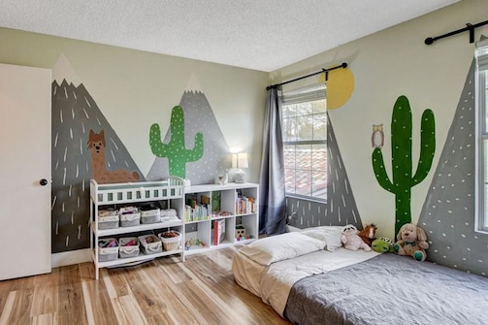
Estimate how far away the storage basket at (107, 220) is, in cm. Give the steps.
Edges: (97, 219), (119, 219)
Actual span: about 21.6 cm
Span in pixels = 119 - 97 = 22 px
Focal length: about 280 px
Depth = focal length * actual span / span in pixels = 280 * 21.6 / 22 = 274.9 cm
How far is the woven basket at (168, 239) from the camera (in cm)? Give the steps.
Edges: (158, 236), (181, 236)
Actual span: about 25.2 cm
Span in pixels = 181 - 158 = 23 px
Depth = focal length * actual span / span in pixels = 280 * 25.2 / 23 = 306.8 cm
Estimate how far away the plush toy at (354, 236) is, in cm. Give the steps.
Edges: (342, 246), (370, 246)
Actual span: about 27.9 cm
Span in pixels = 370 - 342 = 28 px
Depth = focal length * actual span / span in pixels = 280 * 27.9 / 28 = 279.0 cm
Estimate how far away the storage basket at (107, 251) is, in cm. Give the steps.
Edges: (108, 237), (108, 261)
Actual span: about 23.4 cm
Span in pixels = 261 - 237 = 24 px
Depth = focal length * actual span / span in pixels = 280 * 23.4 / 24 = 273.0 cm
